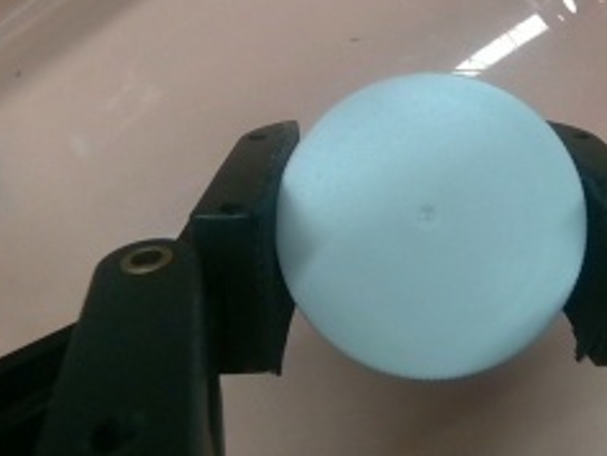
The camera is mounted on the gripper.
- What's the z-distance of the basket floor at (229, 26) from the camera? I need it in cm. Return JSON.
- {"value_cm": 14.7}
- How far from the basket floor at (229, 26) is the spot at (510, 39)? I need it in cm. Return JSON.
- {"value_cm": 7.2}
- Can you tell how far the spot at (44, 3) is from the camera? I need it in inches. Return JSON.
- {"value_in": 6.4}
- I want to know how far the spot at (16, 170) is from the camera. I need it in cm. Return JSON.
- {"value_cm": 15.7}
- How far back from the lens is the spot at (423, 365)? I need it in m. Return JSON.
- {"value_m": 0.072}
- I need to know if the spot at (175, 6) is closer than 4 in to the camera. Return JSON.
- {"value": false}
